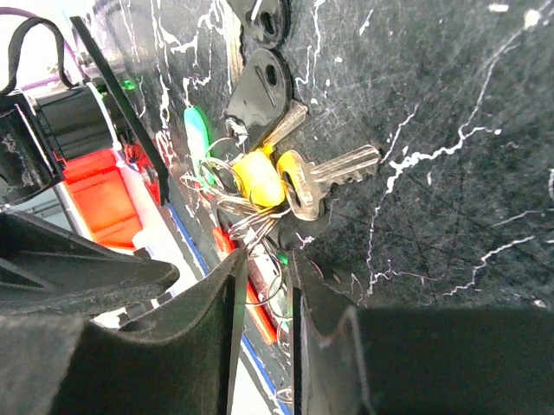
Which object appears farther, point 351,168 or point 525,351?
point 351,168

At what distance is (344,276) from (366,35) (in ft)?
0.266

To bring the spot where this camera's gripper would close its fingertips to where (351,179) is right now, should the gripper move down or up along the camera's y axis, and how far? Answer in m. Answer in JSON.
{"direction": "up", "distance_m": 0.027}

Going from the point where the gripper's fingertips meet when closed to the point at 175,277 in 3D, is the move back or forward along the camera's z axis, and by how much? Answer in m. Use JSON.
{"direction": "back", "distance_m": 0.024}

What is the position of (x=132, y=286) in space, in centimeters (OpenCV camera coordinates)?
(-4.5, 2.5, 11.7)

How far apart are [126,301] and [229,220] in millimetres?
95

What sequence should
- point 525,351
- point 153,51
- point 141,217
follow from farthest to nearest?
point 141,217, point 153,51, point 525,351

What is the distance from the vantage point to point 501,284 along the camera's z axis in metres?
0.079

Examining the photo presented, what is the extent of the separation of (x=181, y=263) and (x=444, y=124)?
39.4 cm

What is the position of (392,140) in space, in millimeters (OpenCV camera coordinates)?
(27, -16, 89)

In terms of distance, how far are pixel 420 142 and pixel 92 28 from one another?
0.336 metres

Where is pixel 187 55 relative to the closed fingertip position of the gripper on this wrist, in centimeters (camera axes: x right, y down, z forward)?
(-3.6, -8.8, 2.2)

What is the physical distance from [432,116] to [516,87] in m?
0.018

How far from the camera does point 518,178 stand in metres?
0.067

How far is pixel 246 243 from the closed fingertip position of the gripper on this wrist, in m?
0.045

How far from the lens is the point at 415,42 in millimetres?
73

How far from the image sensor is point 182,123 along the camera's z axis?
219 millimetres

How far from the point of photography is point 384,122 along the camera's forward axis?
0.088 m

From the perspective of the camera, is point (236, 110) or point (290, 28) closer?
point (290, 28)

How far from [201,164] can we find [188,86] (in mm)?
41

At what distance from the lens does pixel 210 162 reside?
0.188 meters

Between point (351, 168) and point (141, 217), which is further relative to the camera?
point (141, 217)

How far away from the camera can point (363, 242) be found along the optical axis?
115 millimetres

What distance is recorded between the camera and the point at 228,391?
11.6cm

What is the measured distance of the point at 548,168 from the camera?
0.062m

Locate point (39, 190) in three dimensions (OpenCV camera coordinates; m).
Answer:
(-0.203, -0.014, 0.323)

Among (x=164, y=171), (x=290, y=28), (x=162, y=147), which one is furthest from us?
(x=164, y=171)
